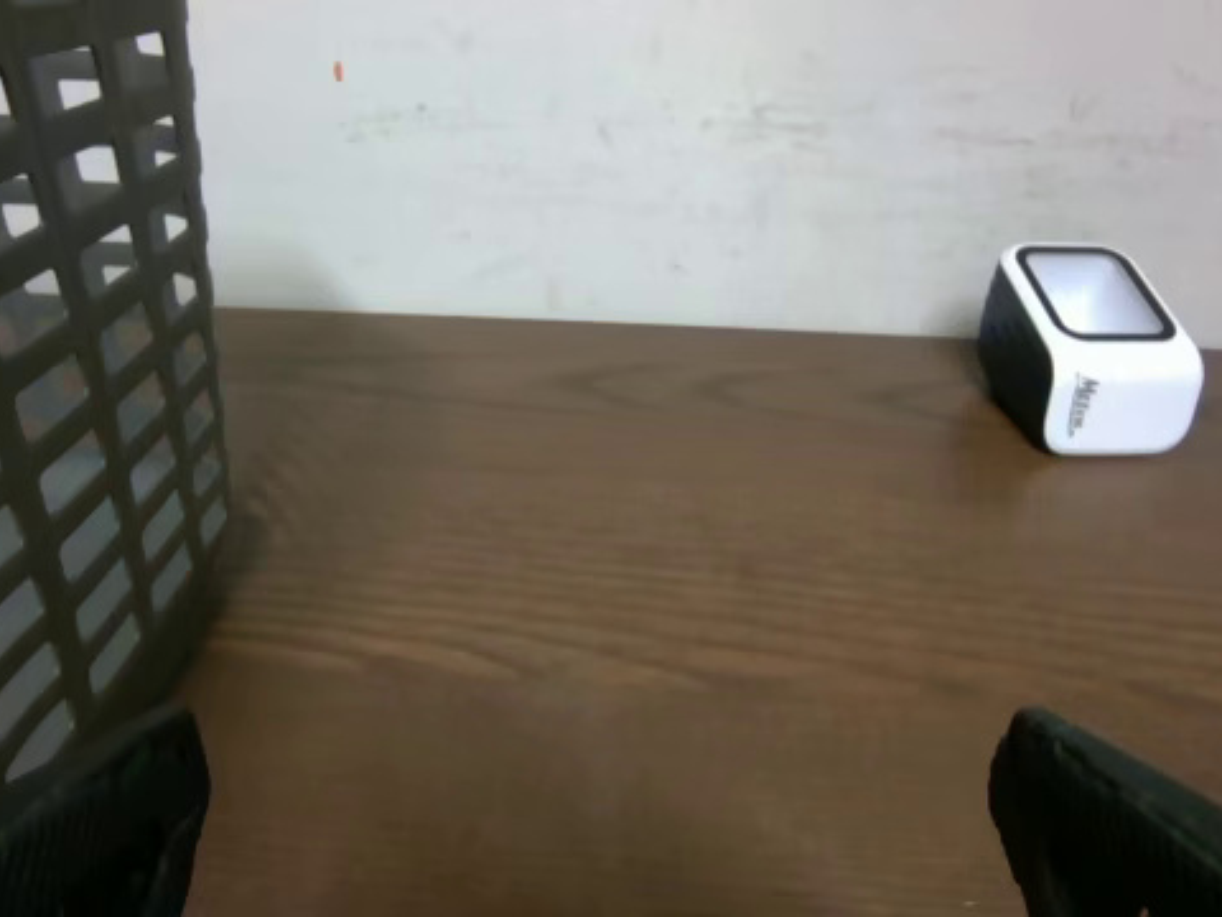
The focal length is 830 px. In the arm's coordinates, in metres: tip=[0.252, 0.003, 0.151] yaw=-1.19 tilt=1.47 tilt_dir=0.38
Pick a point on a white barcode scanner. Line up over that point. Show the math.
White barcode scanner: pixel (1088, 352)
Where the gripper would land: below the picture
Offset right in the picture: about 0.265 m
Offset up in the picture: about 0.346 m
Picture right, in the arm's axes = (cos(yaw), sin(yaw)) = (cos(-1.19), sin(-1.19)) = (0.372, -0.928)
Picture up, in the arm's axes = (-sin(yaw), cos(yaw)) = (0.928, 0.372)
Move = offset right * picture right + offset up * picture up = 0.265 * (0.372, -0.928) + 0.346 * (0.928, 0.372) = (0.420, -0.117) m
Target = tip + move = (0.252, 0.003) + (0.420, -0.117) = (0.672, -0.114) m
Distance to move = sqrt(0.420^2 + (-0.117)^2) = 0.436 m
Lined up to begin with (within 0.02 m)? 0.436 >= 0.02, so no
